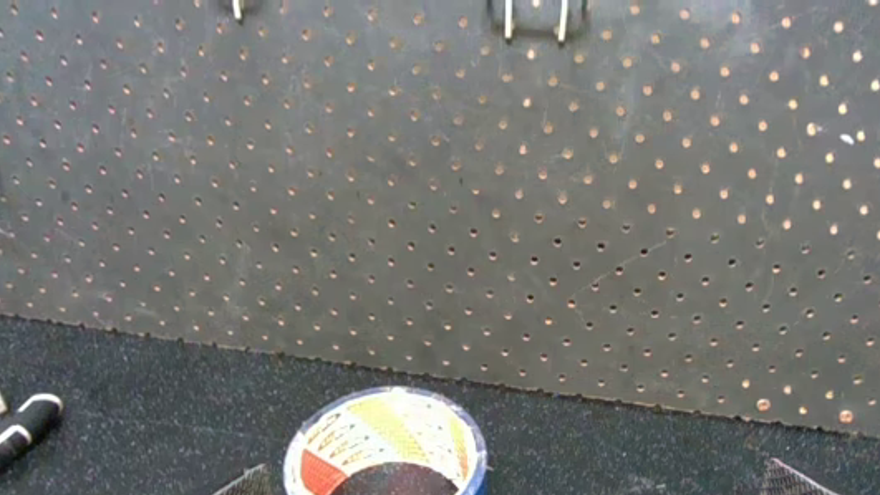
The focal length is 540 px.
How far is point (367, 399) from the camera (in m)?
0.281
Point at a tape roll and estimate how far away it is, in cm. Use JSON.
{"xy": [390, 446], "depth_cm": 30.2}
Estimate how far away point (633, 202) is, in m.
0.309
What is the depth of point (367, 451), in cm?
29.9
